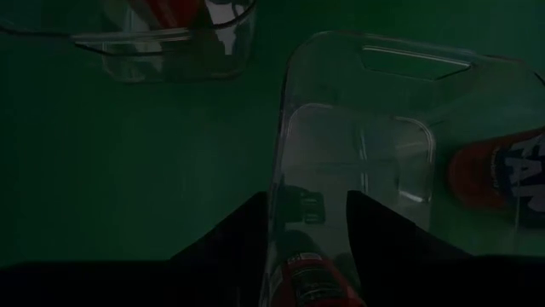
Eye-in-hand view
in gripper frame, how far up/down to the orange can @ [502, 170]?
down by 0.029 metres
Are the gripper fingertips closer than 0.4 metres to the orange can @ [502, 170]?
yes
